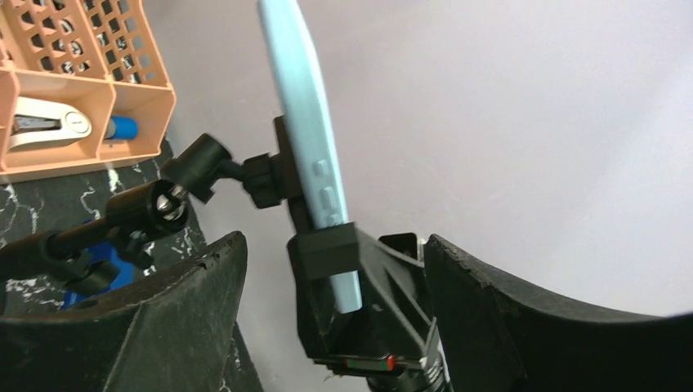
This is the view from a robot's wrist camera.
distant one of the point at (x=365, y=201), the point at (x=542, y=100): The point at (x=365, y=201).
the point at (x=446, y=251) camera distance: 117mm.
distance between the point at (x=365, y=201) and the point at (x=542, y=53): 268mm.
sensor-to-point at (x=507, y=287) distance: 86mm.
the point at (x=542, y=53) depth: 392mm.
the point at (x=615, y=175) observed depth: 392mm.
est. distance the point at (x=615, y=175) to the point at (x=610, y=211): 41mm.
